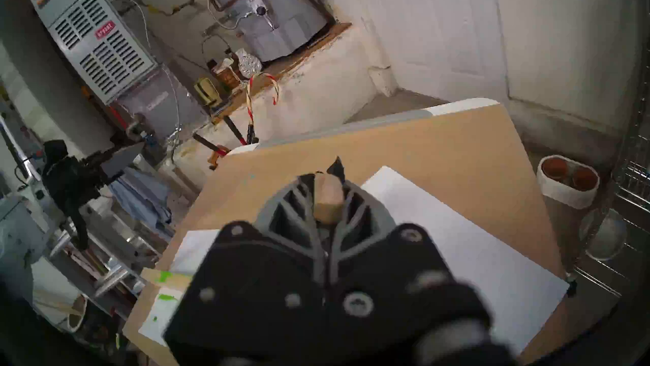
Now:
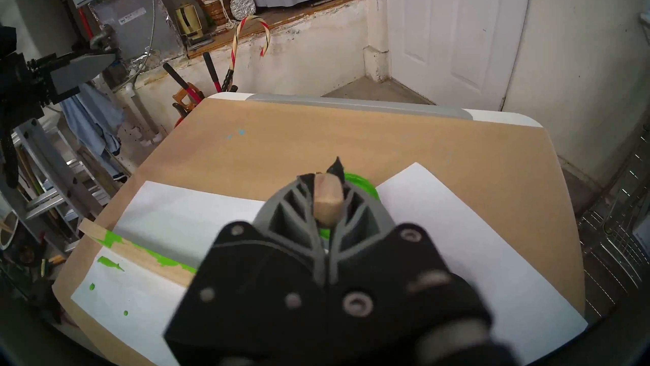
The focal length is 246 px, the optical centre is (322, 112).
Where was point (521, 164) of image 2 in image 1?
[475, 144]
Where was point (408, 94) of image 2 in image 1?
[421, 99]
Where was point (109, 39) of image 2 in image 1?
[143, 125]
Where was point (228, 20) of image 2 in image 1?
[240, 81]
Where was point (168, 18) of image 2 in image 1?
[188, 94]
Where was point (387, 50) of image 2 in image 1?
[389, 65]
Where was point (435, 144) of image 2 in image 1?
[399, 147]
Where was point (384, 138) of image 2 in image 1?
[359, 152]
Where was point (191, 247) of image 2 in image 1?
hidden
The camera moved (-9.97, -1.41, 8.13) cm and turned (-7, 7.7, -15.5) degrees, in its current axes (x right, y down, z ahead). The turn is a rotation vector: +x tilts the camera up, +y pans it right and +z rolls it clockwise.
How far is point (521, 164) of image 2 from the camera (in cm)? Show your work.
Match in image 1: (475, 144)
Lens distortion: too large to triangulate
Depth ≈ 29.0 cm
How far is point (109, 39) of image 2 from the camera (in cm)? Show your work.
Match in image 1: (143, 125)
Lens distortion: too large to triangulate
Depth ≈ 115.6 cm
